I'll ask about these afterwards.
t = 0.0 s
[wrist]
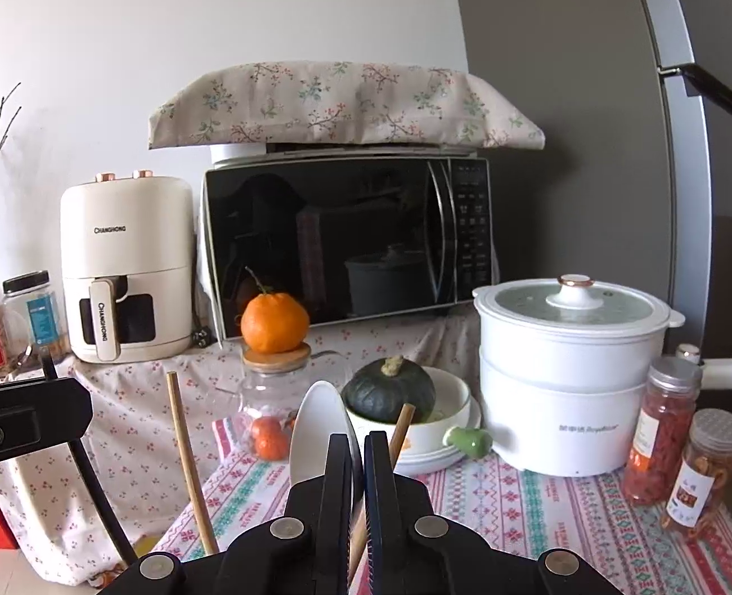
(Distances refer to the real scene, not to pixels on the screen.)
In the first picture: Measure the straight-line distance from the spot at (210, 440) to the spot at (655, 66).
I get 954 millimeters.
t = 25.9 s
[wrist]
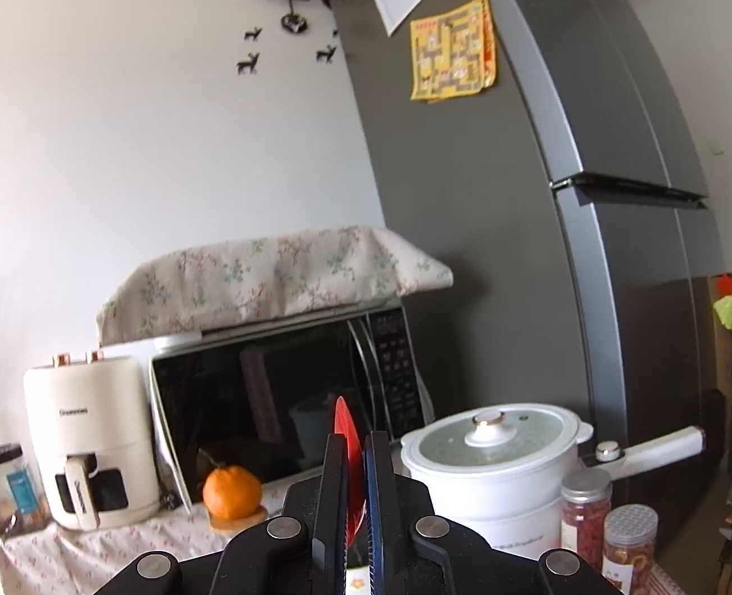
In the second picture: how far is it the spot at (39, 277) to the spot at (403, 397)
My estimate is 868 millimeters.
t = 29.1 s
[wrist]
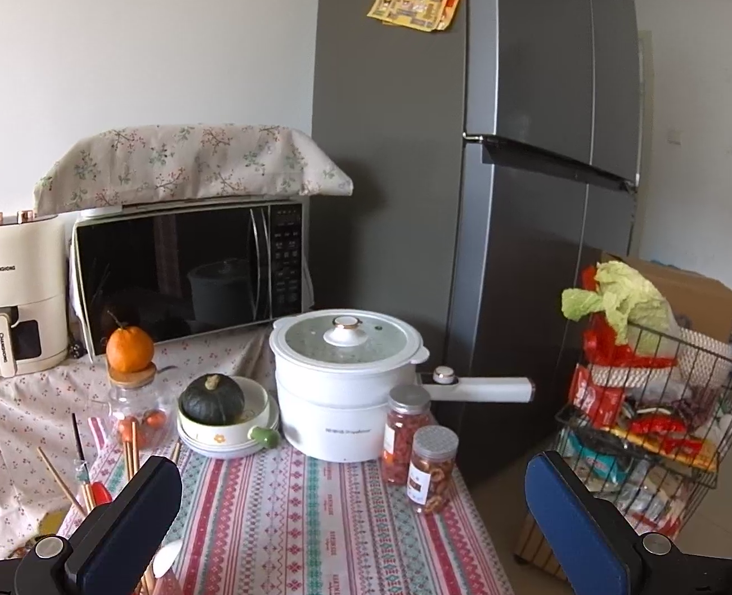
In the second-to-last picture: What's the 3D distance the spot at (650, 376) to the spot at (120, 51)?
Approximately 1515 millimeters.
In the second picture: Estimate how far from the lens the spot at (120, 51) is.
The camera is 890 millimeters from the spot at (120, 51).
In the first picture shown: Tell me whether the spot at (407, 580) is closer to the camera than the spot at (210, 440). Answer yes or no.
Yes.
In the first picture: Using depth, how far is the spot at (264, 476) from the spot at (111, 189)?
Looks like 471 millimeters.
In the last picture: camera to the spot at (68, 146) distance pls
Its depth is about 761 millimeters.
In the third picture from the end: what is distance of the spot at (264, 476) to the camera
Its depth is about 445 millimeters.
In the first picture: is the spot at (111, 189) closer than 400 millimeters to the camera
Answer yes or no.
No.
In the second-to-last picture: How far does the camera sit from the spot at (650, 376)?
That's 620 millimeters.
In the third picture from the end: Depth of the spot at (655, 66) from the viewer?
Maybe 458 millimeters.
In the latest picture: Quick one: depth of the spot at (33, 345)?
Roughly 603 millimeters from the viewpoint.
